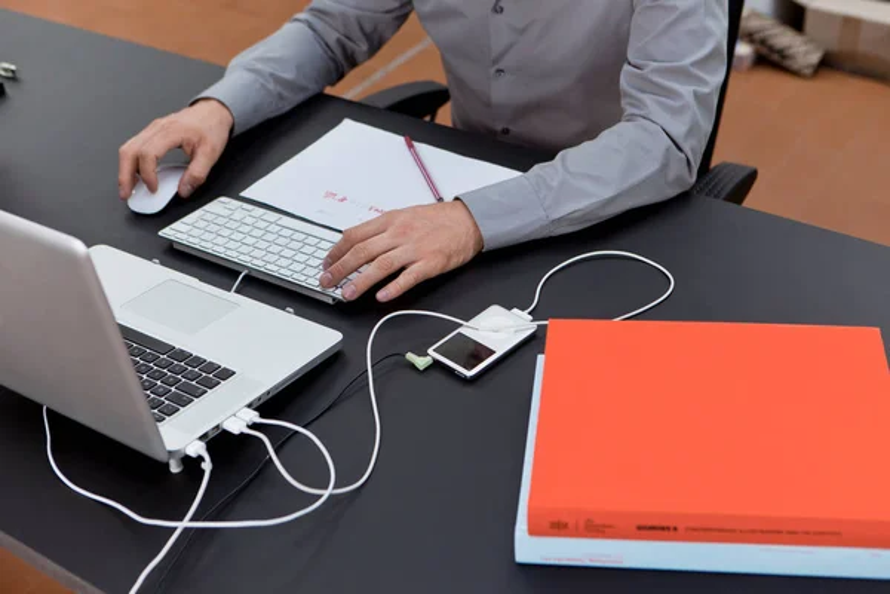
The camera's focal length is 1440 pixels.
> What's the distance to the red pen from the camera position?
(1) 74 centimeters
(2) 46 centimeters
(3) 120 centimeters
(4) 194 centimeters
4
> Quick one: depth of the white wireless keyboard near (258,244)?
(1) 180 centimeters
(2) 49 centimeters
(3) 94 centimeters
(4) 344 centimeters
1
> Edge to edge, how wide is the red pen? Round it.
1 centimeter
